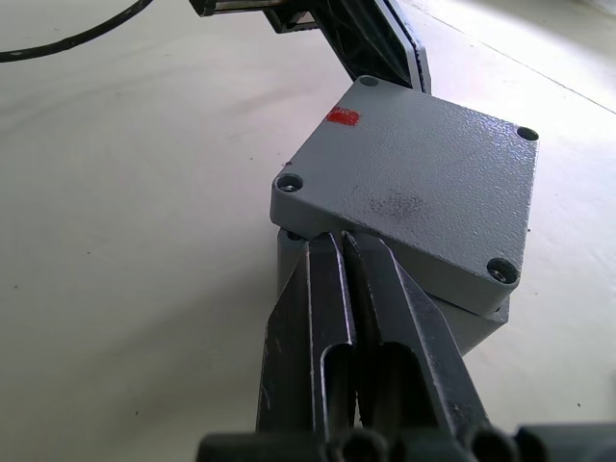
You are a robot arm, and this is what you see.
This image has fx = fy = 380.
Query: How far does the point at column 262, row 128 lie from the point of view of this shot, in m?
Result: 0.207 m
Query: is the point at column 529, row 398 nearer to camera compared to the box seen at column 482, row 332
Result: no
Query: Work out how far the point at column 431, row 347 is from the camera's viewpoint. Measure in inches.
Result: 2.4 in
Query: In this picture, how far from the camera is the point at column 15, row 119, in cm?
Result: 19.5 cm
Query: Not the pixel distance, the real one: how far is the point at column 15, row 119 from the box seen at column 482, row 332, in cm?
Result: 23.6 cm
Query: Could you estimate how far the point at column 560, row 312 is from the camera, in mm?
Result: 153 mm
